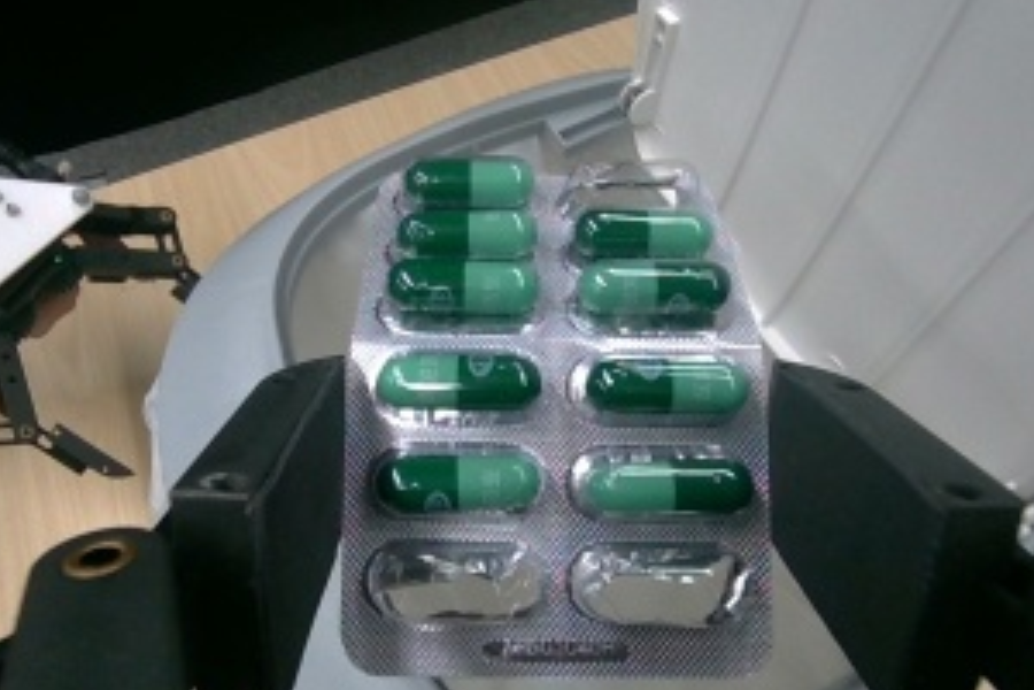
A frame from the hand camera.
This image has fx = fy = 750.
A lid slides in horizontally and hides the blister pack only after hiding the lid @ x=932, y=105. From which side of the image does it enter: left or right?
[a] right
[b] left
a
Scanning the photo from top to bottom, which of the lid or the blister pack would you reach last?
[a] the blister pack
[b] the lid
a
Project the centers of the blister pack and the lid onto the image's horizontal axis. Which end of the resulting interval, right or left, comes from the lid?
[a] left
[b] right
b
